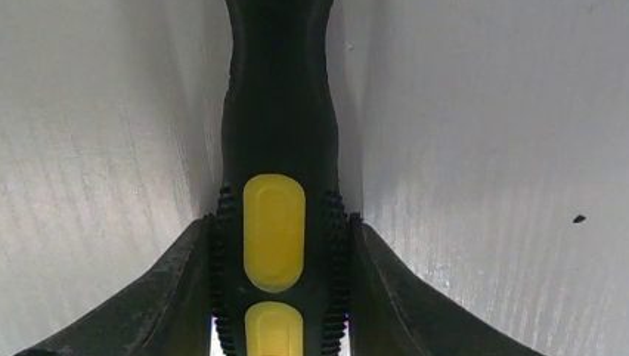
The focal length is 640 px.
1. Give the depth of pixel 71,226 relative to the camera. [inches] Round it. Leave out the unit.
6
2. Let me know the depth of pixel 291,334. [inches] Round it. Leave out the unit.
5
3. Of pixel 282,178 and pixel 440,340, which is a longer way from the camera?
pixel 282,178
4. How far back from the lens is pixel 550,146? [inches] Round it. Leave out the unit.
6
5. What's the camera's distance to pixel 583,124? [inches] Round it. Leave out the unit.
6
